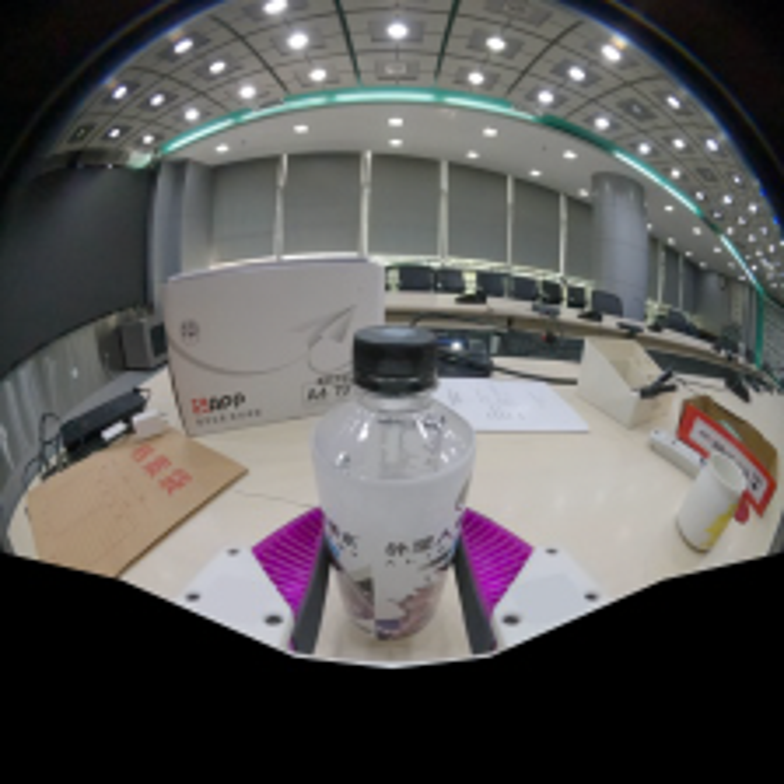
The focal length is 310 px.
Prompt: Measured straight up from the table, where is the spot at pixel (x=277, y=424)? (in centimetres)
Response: 0.0 cm

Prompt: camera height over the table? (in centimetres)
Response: 21.2 cm

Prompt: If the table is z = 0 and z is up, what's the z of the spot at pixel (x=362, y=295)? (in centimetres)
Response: 17.3 cm

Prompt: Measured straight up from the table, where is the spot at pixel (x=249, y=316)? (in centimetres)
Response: 15.7 cm

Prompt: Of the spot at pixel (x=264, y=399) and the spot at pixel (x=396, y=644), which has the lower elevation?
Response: the spot at pixel (x=396, y=644)

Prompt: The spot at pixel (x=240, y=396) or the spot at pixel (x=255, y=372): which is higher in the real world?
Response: the spot at pixel (x=255, y=372)

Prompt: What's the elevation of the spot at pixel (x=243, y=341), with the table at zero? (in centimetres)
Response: 12.6 cm

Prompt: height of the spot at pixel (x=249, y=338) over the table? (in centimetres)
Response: 12.9 cm

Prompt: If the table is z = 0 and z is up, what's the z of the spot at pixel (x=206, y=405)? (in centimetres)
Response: 4.5 cm

